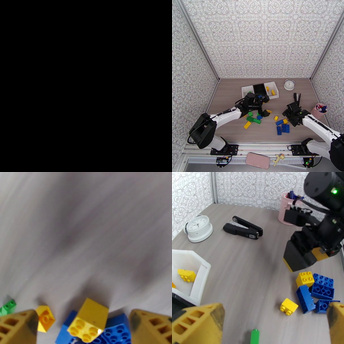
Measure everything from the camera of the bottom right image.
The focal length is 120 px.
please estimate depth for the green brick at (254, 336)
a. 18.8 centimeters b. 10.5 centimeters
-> a.
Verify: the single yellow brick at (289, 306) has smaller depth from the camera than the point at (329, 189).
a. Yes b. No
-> b.
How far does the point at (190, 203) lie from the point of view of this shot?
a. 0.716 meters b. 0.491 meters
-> b.
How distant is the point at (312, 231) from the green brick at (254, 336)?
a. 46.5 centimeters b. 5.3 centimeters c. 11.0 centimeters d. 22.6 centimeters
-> d.
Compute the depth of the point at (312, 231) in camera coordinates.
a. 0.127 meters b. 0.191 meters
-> b.
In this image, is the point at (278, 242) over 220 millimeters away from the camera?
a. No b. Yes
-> b.
